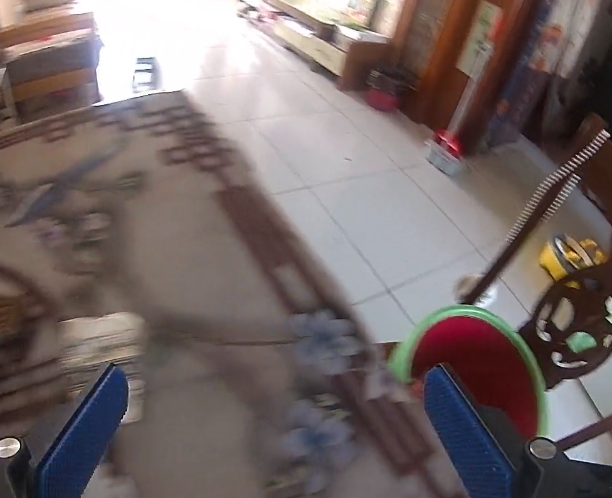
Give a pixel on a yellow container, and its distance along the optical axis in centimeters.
<568, 258>, 156cm
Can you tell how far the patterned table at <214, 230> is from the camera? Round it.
40cm.
